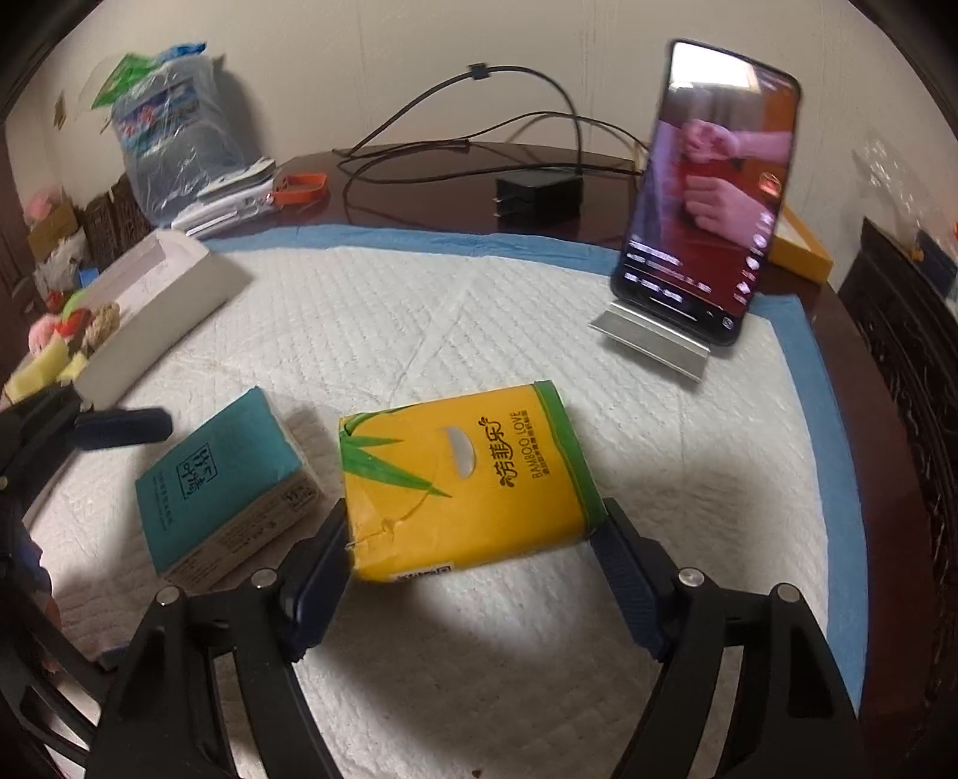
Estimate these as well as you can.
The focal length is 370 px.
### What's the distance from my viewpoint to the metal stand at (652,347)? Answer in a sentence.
Along the camera's viewing axis, the metal stand at (652,347) is 15 cm out.

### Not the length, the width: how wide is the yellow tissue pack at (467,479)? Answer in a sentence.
Width-wise, the yellow tissue pack at (467,479) comes in at 7 cm.

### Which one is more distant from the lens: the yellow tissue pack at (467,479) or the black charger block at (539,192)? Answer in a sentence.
Of the pair the yellow tissue pack at (467,479) and the black charger block at (539,192), the one farther out is the black charger block.

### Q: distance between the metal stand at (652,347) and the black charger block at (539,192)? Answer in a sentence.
A straight line from the metal stand at (652,347) to the black charger block at (539,192) would be 15 cm long.

